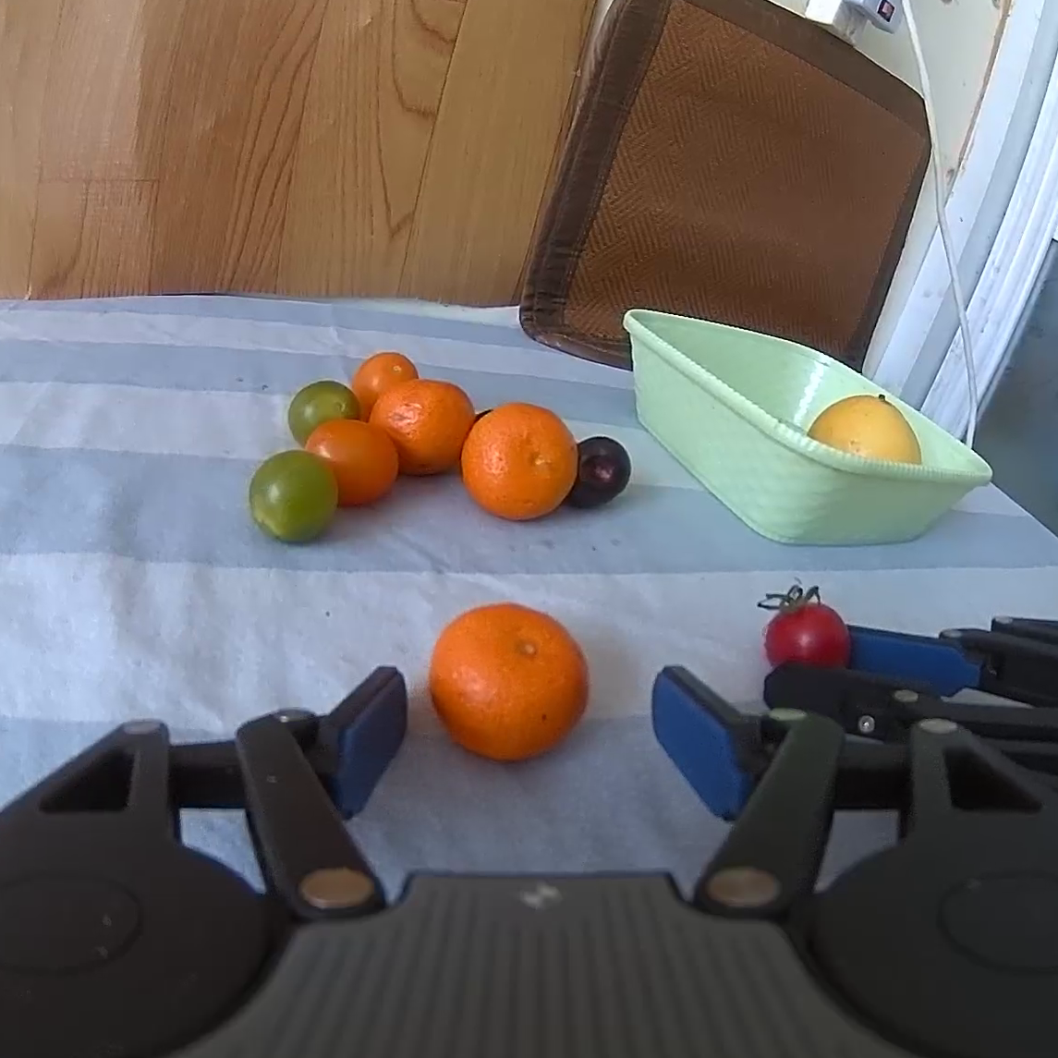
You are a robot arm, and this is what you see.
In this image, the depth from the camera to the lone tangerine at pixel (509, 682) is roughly 6 in.
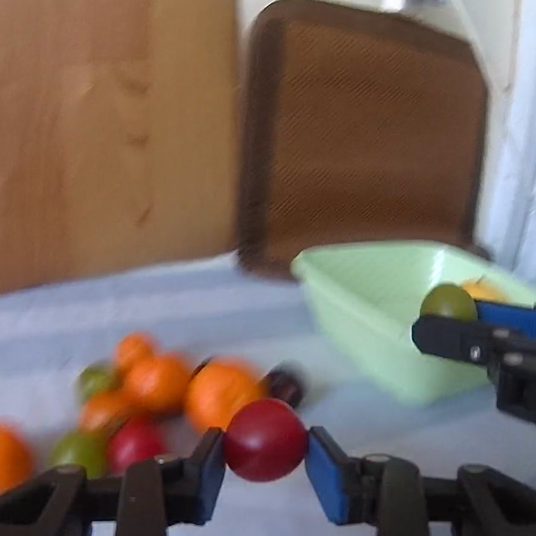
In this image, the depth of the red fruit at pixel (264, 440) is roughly 5 in.
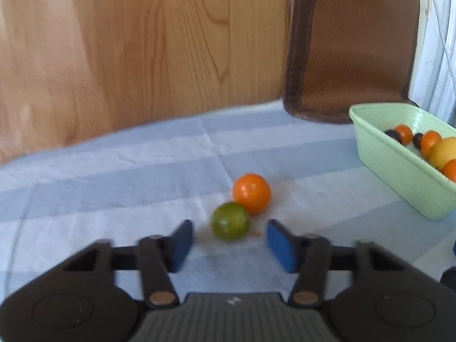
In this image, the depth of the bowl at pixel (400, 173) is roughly 8 in.
